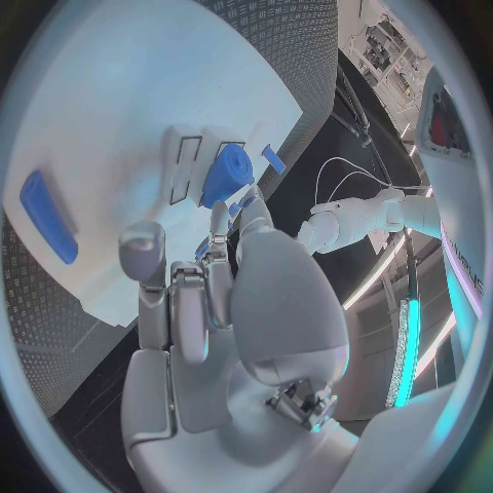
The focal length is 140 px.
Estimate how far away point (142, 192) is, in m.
0.090
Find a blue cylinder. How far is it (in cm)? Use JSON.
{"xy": [231, 169], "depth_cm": 11.1}
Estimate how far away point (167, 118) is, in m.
0.067
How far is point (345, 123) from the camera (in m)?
0.442
